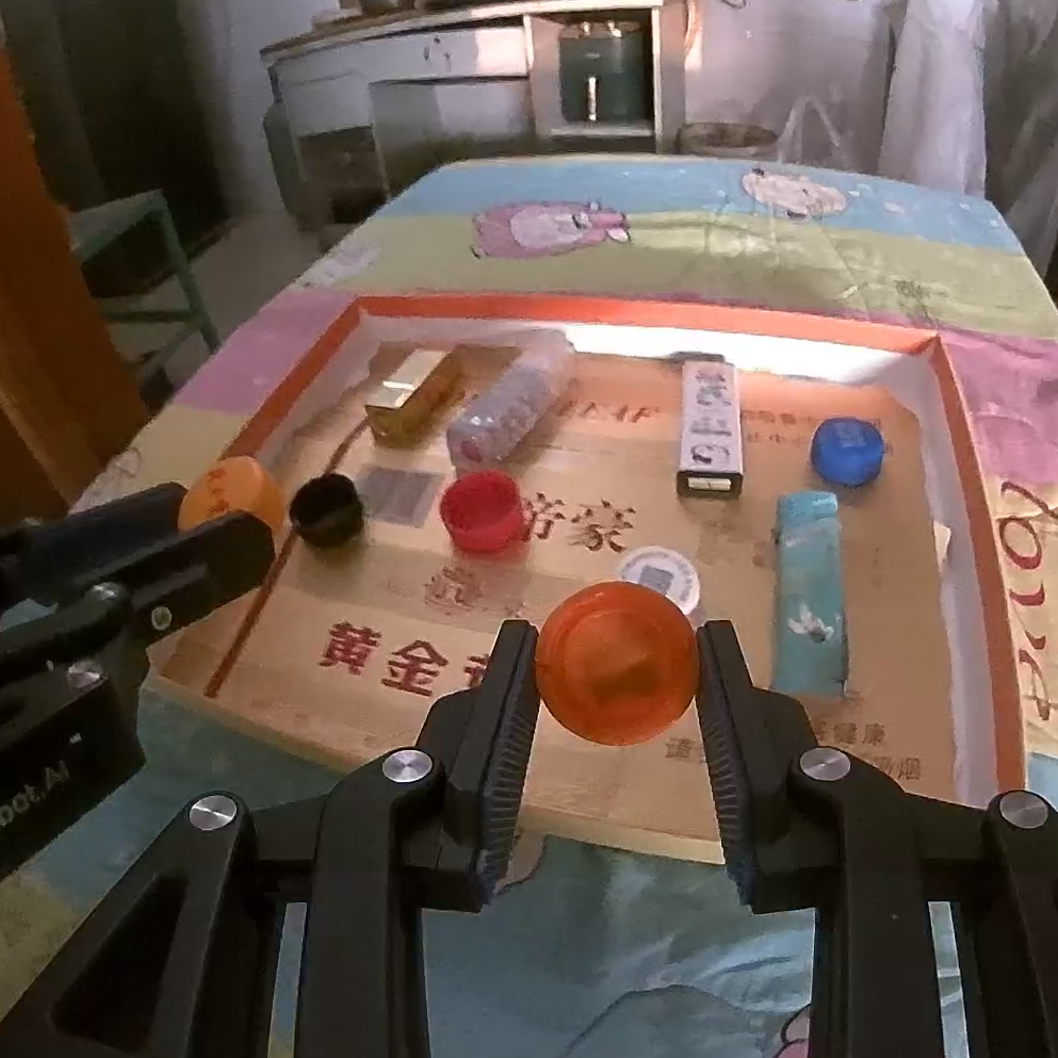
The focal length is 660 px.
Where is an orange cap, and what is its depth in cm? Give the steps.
Pixel: (619, 655)
Edge pixels: (616, 582), (616, 744)
Size in the image = 744 - 582 = 162 px
Actual size ~ 3.0 cm
Depth = focal length * actual size / size in the image = 660 * 3.0 / 162 = 12.2 cm
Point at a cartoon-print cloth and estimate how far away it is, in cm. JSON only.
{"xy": [613, 988], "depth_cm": 13.2}
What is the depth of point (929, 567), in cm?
22.0
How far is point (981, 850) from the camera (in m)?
0.063
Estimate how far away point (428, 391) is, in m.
0.292
